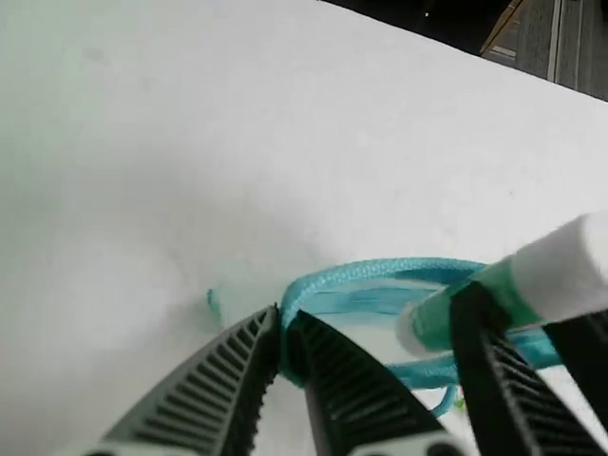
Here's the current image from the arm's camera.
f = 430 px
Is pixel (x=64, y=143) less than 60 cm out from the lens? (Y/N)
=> Y
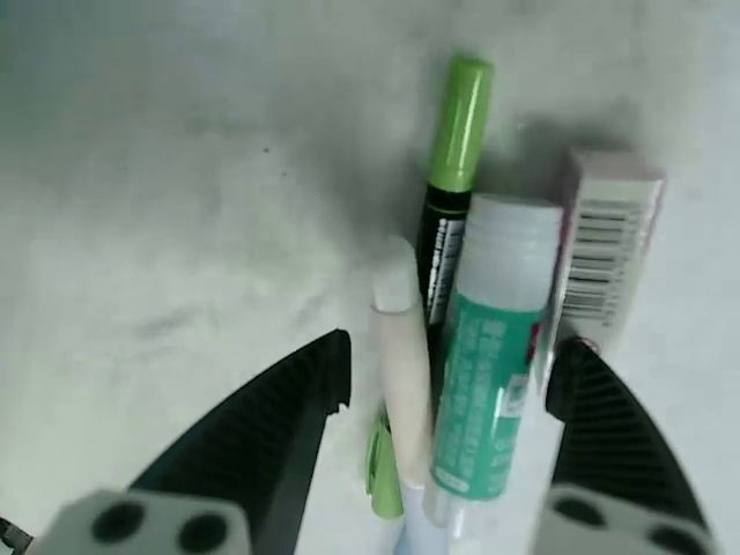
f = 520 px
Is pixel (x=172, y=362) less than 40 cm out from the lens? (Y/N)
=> Y
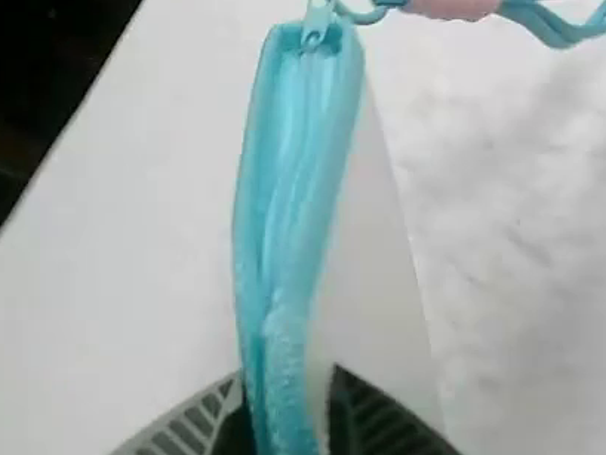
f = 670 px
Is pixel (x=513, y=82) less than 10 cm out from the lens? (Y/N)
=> N
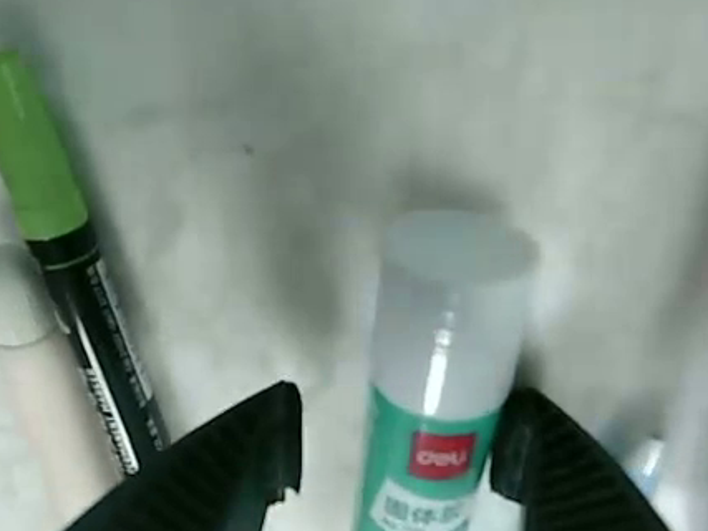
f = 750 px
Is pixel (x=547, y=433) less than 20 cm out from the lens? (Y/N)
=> Y
